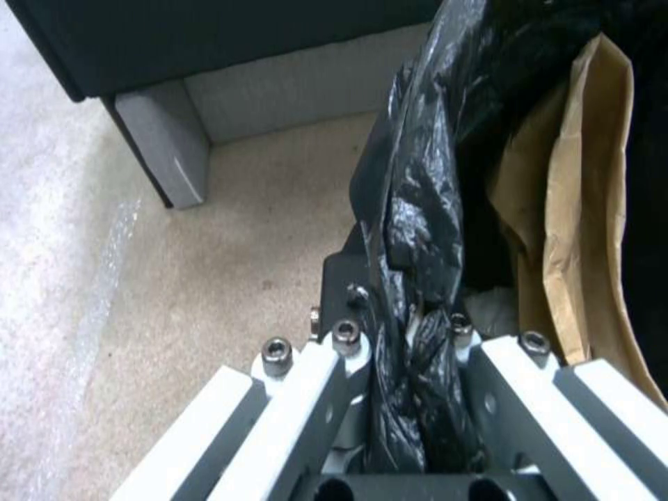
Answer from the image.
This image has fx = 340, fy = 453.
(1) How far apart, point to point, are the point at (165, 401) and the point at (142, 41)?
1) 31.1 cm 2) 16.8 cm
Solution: 1
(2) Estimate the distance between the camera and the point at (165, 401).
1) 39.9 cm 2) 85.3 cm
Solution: 1
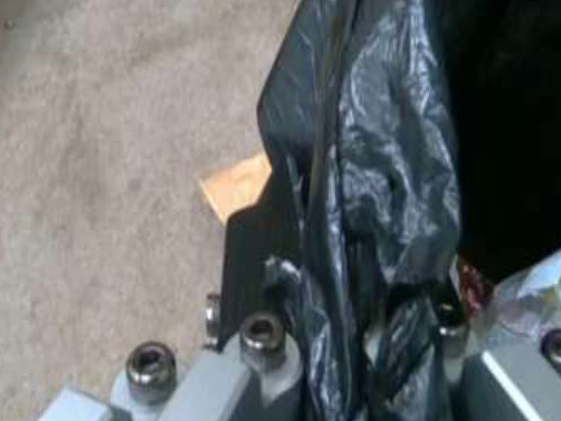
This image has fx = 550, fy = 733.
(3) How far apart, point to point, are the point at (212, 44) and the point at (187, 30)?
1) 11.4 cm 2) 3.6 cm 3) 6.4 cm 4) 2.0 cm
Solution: 2
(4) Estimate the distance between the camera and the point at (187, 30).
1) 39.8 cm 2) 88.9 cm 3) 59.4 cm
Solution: 3
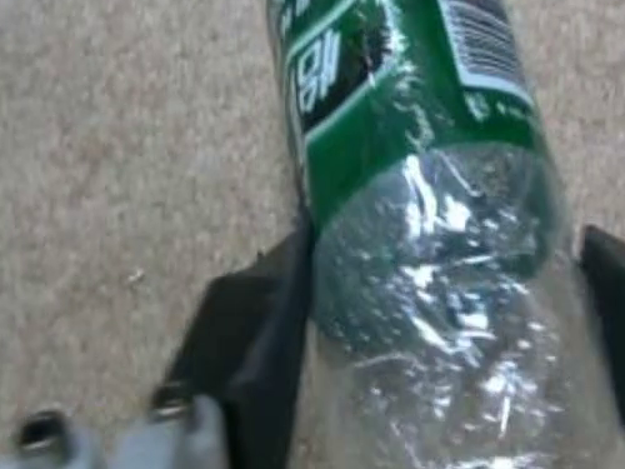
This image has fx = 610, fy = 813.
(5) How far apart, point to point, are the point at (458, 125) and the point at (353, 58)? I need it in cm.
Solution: 2.3 cm
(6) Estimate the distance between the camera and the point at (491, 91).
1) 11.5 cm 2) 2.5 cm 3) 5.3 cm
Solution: 1
